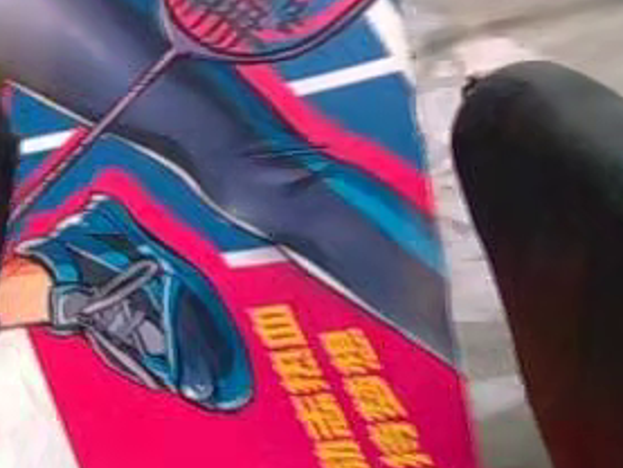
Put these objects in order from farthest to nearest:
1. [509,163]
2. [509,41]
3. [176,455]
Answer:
[509,41]
[176,455]
[509,163]

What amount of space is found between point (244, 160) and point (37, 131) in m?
0.03

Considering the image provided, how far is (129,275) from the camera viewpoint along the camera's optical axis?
0.418 ft

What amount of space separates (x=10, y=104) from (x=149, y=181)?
0.03 metres

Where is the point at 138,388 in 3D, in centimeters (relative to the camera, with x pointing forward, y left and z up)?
(12.2, 2.4, -2.1)

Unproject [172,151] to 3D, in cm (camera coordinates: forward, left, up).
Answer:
(13.3, 2.1, 1.2)

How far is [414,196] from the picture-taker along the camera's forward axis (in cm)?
12.8

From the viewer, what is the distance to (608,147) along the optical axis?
7.3cm

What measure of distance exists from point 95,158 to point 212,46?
25 mm

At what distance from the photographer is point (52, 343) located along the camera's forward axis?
126 mm

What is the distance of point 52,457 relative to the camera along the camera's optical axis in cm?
12.0

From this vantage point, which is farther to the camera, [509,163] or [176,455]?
[176,455]

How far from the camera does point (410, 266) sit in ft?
0.41

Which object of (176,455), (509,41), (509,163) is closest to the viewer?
(509,163)

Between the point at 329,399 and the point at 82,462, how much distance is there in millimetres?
35

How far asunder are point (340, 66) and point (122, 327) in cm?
5.0

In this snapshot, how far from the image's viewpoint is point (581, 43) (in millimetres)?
140

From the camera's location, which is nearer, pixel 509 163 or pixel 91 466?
pixel 509 163

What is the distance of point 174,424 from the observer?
120mm

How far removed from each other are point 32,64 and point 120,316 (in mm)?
46

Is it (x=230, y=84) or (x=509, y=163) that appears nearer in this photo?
(x=509, y=163)

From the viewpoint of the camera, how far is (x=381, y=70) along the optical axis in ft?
0.44

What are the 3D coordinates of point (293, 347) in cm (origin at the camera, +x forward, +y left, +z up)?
(12.1, 0.3, -1.5)
